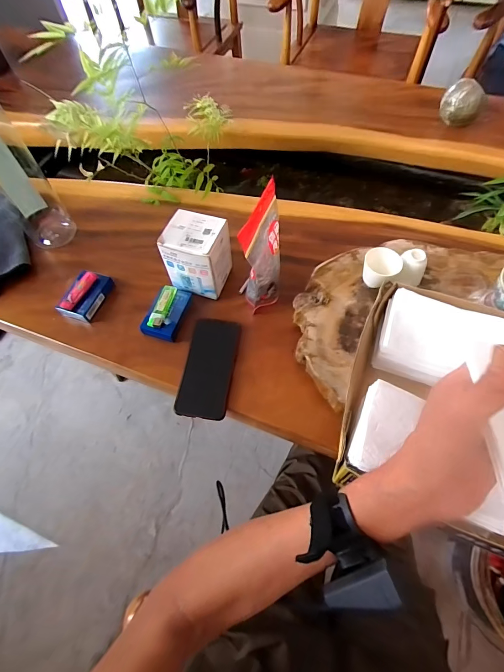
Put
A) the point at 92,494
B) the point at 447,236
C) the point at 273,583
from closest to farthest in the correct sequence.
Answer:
the point at 273,583 → the point at 447,236 → the point at 92,494

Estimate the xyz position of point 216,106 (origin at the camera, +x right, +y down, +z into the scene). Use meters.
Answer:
(-0.085, -0.547, 0.785)

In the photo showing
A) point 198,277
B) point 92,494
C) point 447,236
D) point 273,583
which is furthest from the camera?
point 92,494

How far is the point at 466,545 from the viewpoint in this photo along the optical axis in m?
0.84

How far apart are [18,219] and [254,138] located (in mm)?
576

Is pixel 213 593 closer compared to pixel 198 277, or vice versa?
pixel 213 593

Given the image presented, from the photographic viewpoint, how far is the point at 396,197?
2.814 ft

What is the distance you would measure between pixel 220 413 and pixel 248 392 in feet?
0.18

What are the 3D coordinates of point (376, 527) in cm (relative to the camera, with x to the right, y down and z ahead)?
(10.0, 15.3, 26.5)

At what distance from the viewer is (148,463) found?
115.4 cm

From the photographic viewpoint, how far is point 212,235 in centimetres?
50.6

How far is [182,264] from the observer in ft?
1.72

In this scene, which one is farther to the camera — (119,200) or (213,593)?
(119,200)

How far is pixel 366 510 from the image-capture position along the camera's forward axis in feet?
0.88

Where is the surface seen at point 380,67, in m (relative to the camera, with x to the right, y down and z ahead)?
(0.586, -1.219, 1.497)

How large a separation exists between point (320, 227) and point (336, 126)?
0.41 metres

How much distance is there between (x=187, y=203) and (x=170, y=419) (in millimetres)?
798

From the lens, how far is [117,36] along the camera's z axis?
1.47 m

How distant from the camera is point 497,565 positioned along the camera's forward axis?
2.958 ft

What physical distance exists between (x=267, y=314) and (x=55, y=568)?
3.569ft

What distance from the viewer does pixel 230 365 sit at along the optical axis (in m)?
0.50

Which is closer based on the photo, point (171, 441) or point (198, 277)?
point (198, 277)

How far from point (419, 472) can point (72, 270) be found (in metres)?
0.73
